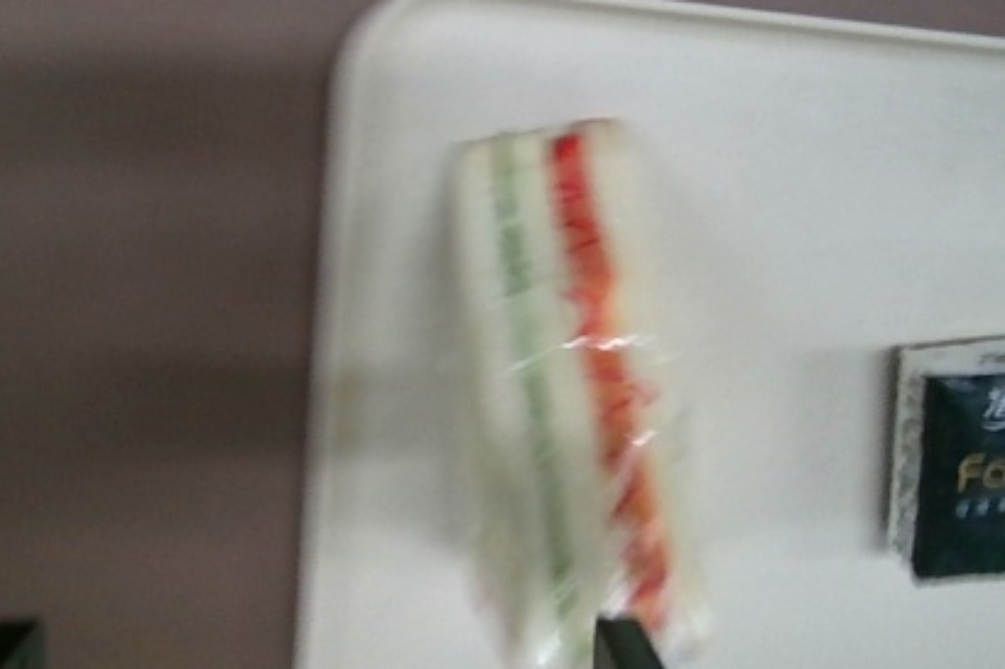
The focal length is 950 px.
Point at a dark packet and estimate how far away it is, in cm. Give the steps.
Location: (991, 454)
Endpoints: (990, 578), (996, 336)
Size in the image = sqrt((996 - 990)**2 + (578 - 336)**2) = 242 px
True size ~ 8.0 cm
Distance = focal length * true size / size in the image = 950 * 8.0 / 242 = 31.4 cm
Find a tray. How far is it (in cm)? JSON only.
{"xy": [812, 140], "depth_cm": 29.1}
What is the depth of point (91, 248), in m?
0.292
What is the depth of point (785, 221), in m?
0.297
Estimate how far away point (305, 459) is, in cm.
31.1
